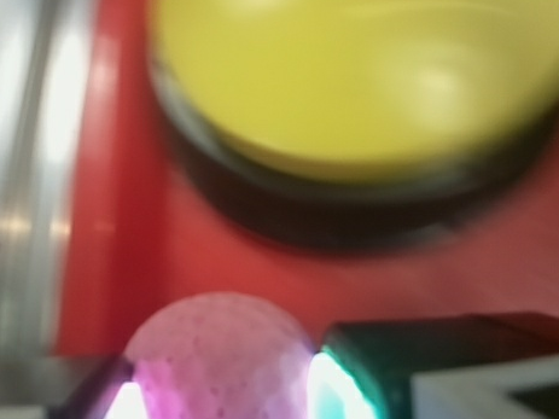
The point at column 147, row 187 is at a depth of 8.6 centimeters.
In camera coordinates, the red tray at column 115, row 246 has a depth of 8.0 centimeters.
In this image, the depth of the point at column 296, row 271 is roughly 8.0 centimeters.
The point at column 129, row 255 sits 8.1 centimeters from the camera.
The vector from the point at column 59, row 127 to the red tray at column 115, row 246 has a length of 3.4 centimeters.
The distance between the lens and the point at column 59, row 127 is 8.9 centimeters.
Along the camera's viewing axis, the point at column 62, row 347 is 7.2 centimeters out.
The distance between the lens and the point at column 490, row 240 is 7.9 centimeters.
